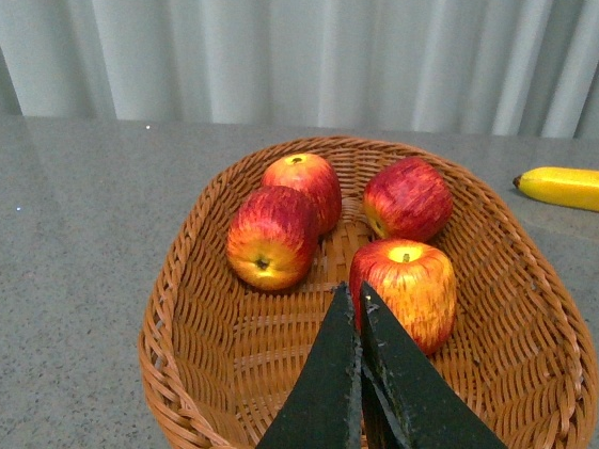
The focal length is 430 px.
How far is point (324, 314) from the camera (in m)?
0.303
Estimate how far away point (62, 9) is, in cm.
60.8
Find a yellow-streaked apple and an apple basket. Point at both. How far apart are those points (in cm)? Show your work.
Yellow-streaked apple: pixel (272, 235), depth ≈ 28.6 cm
Apple basket: pixel (225, 347), depth ≈ 26.8 cm
Difference across the image ≈ 7.5 cm
Depth difference = 28.6 - 26.8 = 1.8 cm
Distance = √(difference across the image² + depth difference²) = √(7.5² + 1.8²) = 7.7 cm
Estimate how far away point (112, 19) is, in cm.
57.6
